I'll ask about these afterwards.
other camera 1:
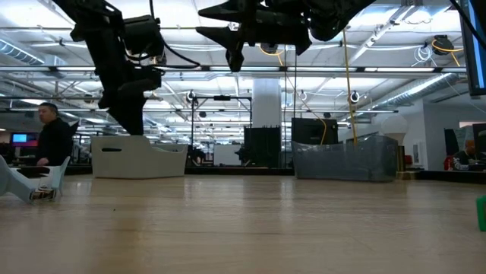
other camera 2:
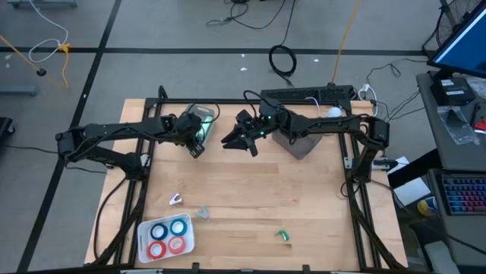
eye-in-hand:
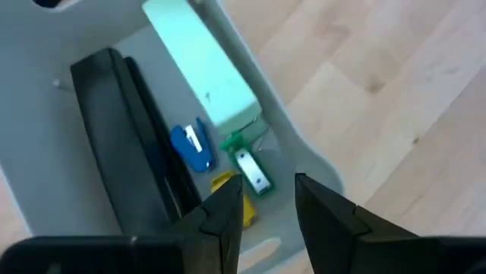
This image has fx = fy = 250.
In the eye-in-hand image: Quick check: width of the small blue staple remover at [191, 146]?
about 2.3 cm
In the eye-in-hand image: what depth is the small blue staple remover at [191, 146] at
about 17.5 cm
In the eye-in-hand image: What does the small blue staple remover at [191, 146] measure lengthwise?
about 3.5 cm
